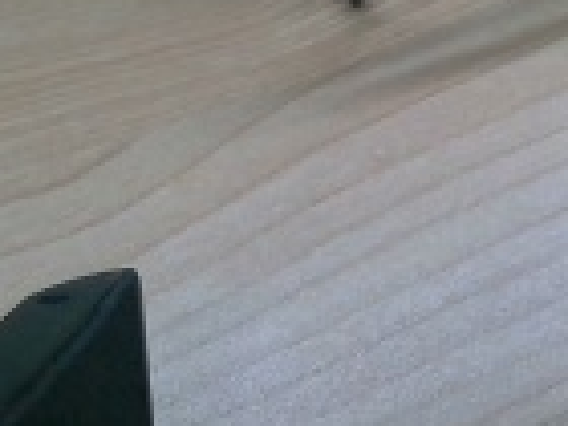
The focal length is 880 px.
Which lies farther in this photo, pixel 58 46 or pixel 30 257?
pixel 58 46

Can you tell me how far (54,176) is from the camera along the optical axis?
14.8 centimetres

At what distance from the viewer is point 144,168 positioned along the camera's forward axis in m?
0.147

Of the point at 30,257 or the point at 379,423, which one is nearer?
the point at 379,423

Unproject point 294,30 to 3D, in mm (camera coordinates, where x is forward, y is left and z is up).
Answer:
(161, -2, 32)

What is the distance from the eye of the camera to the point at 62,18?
0.549 feet

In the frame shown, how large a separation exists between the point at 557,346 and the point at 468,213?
0.026 m

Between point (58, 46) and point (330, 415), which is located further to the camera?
point (58, 46)

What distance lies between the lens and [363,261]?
5.25 inches

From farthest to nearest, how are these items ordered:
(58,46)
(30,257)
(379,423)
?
(58,46), (30,257), (379,423)

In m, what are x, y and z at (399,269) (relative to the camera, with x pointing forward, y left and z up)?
(0.132, -0.018, -0.009)

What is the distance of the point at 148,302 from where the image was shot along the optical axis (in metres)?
0.134

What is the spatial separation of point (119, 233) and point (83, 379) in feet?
0.204

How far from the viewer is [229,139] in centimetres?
14.9

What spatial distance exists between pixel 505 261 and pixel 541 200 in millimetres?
13

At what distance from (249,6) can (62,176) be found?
0.046 metres

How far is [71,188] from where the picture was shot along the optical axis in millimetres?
146

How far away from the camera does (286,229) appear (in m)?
0.138

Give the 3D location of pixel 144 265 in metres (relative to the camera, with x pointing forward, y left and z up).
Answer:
(0.137, 0.021, -0.008)

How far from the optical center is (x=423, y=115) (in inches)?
5.80

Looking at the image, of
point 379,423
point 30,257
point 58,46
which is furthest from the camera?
point 58,46

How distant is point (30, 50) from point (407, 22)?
0.219 ft
